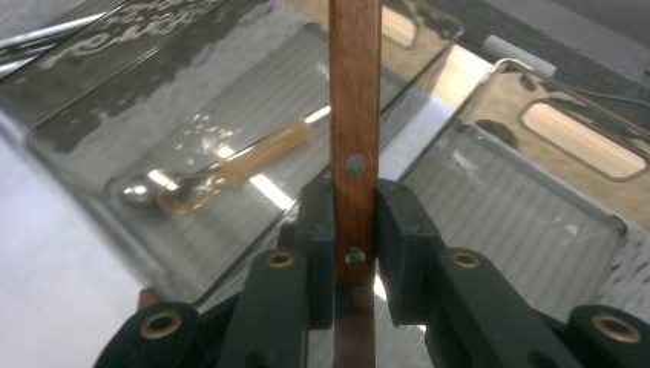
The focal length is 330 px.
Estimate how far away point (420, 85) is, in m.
0.24
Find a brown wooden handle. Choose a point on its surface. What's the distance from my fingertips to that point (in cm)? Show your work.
Where the fingertips would meet: pixel (350, 209), depth ≈ 11.2 cm
Brown wooden handle: pixel (247, 161), depth ≈ 26.2 cm
Forward = object depth - fingertip depth = 26.2 - 11.2 = 15.0 cm
Right of the fingertips ≈ -6.9 cm
Down from the fingertips ≈ -2.7 cm
Total distance = √(forward² + right² + down²) = √(15.0² + (-6.9)² + (-2.7)²) = 16.7 cm
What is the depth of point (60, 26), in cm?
33.0
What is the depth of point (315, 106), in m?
0.30
